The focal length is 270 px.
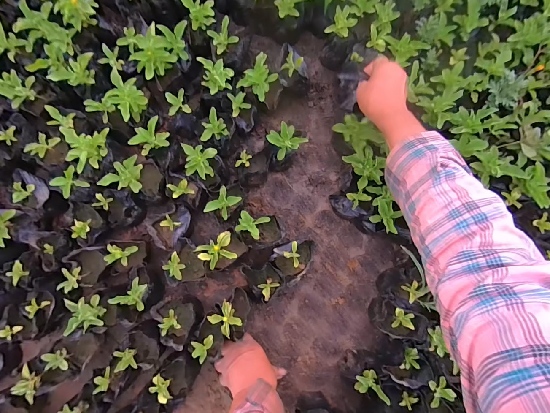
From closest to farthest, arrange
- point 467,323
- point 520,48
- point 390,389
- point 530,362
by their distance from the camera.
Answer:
point 530,362, point 467,323, point 390,389, point 520,48

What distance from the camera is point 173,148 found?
0.502m

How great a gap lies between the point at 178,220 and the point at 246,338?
248mm

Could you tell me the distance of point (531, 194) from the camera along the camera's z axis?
0.464m

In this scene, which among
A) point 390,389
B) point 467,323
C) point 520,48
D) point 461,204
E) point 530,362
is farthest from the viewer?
point 520,48

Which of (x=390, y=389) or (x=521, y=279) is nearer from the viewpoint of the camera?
(x=521, y=279)

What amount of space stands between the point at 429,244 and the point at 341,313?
0.280 m

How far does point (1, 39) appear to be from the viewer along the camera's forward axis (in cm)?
49.0

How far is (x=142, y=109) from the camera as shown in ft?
1.639

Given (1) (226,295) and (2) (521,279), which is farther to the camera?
(1) (226,295)

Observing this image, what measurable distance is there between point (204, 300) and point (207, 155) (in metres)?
0.276

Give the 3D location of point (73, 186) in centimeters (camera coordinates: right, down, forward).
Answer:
(-35.0, -3.6, 47.8)

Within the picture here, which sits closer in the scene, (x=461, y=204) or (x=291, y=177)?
(x=461, y=204)

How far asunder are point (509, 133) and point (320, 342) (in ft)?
1.666

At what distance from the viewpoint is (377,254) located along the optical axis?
1.777 feet

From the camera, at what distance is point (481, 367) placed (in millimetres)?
202

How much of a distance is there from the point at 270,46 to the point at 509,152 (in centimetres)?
50.8

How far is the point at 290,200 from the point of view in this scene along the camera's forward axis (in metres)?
0.555

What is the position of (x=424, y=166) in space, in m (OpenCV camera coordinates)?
(0.179, -0.048, 0.330)

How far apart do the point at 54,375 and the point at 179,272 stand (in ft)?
0.960

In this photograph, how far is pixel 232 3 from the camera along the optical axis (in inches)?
22.11

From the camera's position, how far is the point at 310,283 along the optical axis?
0.536 m

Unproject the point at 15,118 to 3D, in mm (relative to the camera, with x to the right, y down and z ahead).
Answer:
(-477, -163, 505)
